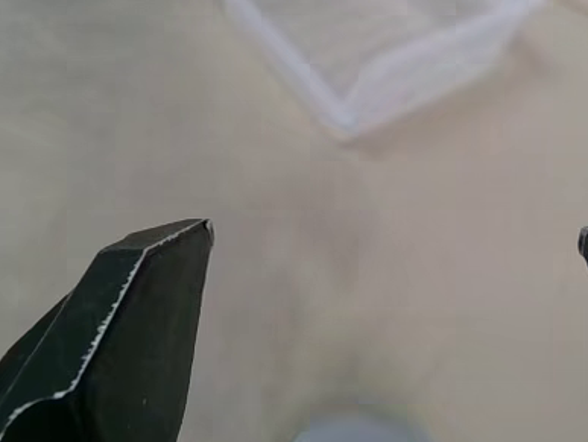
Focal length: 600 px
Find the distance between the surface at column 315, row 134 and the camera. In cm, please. 24.0 centimeters
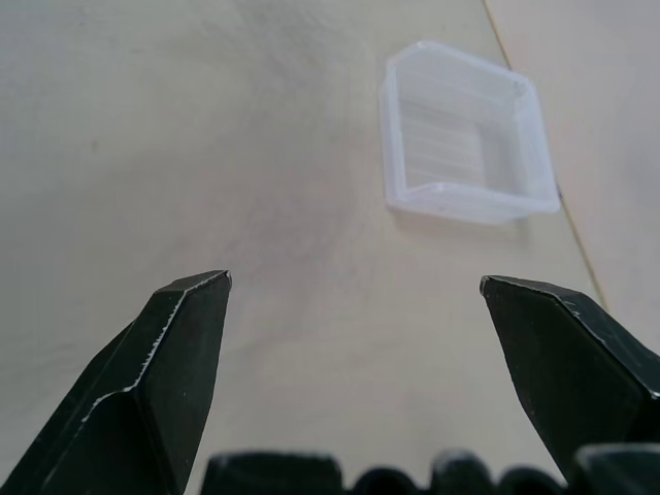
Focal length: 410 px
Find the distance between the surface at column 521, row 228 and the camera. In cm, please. 29.1 centimeters
